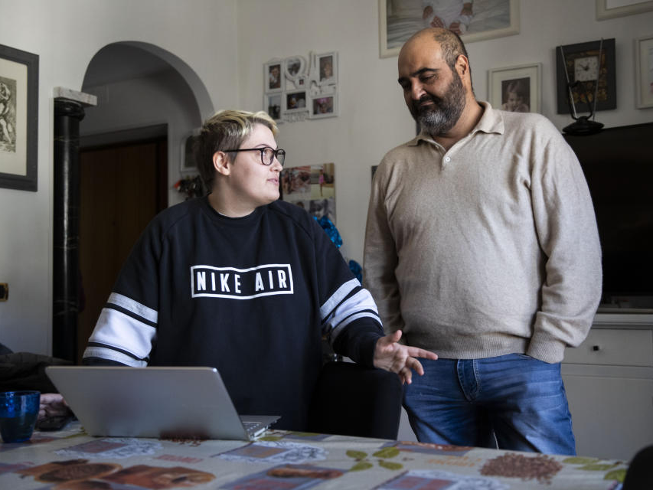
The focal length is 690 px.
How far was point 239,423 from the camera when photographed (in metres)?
1.17

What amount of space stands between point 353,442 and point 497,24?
321cm

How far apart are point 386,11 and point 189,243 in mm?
2969

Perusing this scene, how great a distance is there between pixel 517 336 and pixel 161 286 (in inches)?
34.8

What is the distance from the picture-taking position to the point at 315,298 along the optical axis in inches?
65.8

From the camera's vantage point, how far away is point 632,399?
3057mm

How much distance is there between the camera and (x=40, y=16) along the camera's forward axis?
11.6 feet

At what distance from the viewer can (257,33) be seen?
4.72 meters

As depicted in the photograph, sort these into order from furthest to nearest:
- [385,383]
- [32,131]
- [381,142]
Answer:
[381,142] → [32,131] → [385,383]

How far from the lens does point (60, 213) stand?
3.54 meters

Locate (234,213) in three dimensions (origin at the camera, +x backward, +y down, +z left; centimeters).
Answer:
(-175, -8, 23)

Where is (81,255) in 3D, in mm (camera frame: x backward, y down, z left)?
(-6270, 94, 2232)

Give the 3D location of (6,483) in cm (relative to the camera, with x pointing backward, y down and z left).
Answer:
(-97, 34, 45)

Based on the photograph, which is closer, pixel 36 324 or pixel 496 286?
pixel 496 286

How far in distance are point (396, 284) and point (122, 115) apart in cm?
427

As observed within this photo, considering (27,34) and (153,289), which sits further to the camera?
(27,34)

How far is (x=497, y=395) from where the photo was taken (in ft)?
5.65

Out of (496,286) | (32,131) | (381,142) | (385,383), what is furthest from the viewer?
(381,142)

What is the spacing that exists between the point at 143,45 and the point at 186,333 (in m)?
3.06

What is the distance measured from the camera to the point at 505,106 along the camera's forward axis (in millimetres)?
3740

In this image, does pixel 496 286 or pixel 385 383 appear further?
pixel 496 286

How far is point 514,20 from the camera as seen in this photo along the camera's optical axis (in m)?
3.74

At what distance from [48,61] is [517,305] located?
287 cm
